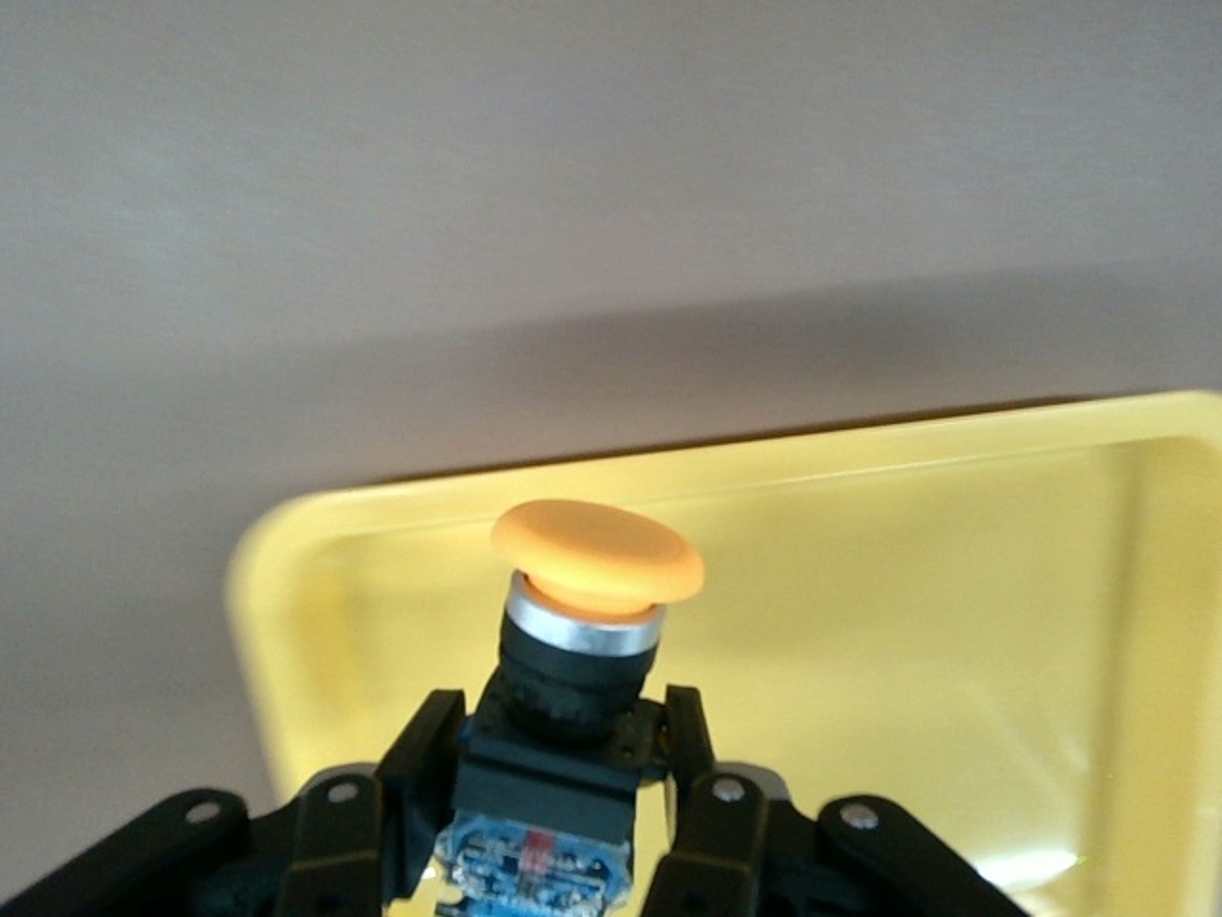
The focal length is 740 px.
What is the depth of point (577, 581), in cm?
12.6
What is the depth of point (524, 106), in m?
0.22
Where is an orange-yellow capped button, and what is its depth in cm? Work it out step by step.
Pixel: (594, 556)
Endpoints: (495, 545), (703, 577)
Span in pixels = √((703 − 495)² + (577 − 545)²) = 210 px
Real span ≈ 3.9 cm
Depth = focal length × real span ÷ span in pixels = 740 × 3.9 ÷ 210 = 13.7 cm
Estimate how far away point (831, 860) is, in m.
0.10
